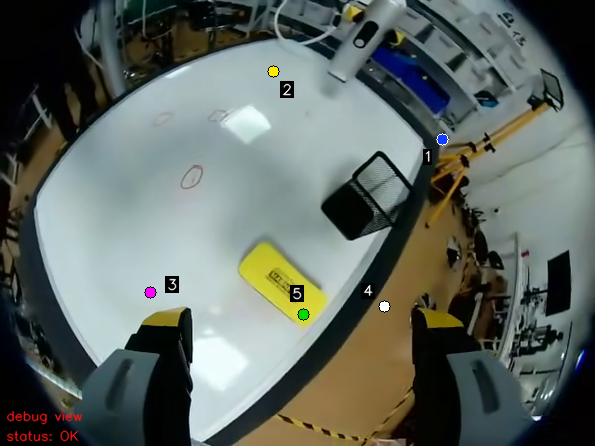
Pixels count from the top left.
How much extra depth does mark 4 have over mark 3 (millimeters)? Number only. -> 1002
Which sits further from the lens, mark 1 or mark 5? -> mark 1
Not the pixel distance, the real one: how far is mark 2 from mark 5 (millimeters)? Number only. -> 493
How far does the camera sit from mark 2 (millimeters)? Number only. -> 348
